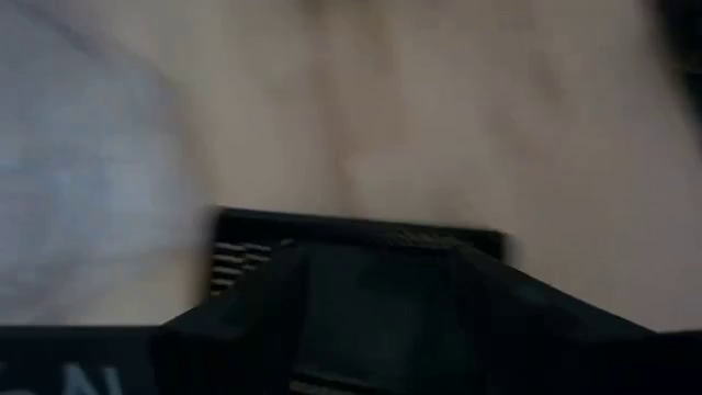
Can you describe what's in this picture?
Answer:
It's a dim, blurry view past black gripper fingers of a dark object with slots on a pale brown surface, with a whitish, cloudy-looking shape on the left.
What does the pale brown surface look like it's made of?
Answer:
Probably wood, or something wood-patterned.
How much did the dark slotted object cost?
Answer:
Can't tell from the photo.
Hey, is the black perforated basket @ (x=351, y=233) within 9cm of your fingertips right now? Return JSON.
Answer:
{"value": false}
